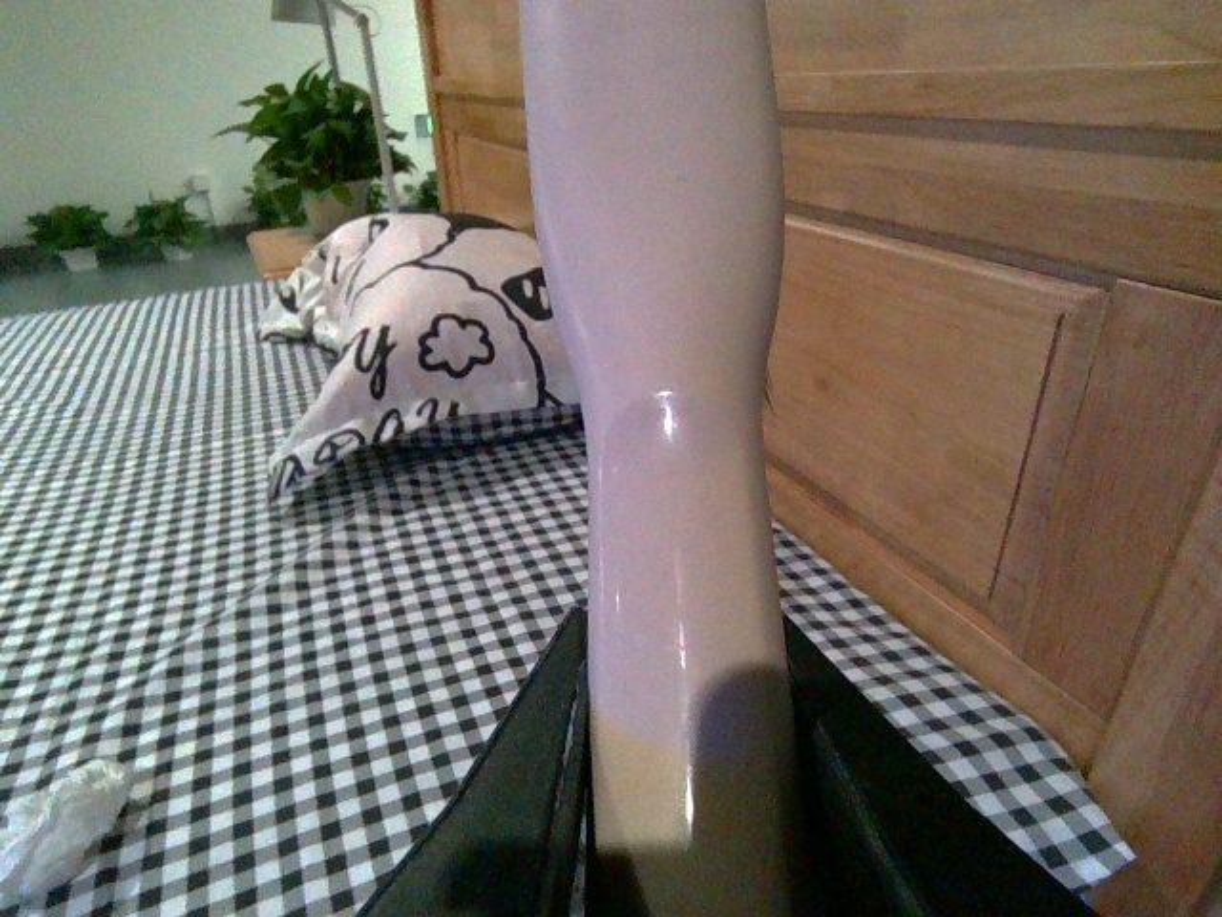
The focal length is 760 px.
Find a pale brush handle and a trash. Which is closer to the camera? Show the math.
Pale brush handle: at (659, 365), depth ≈ 9.4 cm
Trash: at (58, 828), depth ≈ 39.6 cm
Compare the depths: 9.4 < 39.6
Closer: pale brush handle
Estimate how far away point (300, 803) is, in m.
0.417
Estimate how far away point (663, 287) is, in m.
0.098
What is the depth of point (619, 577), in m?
0.084
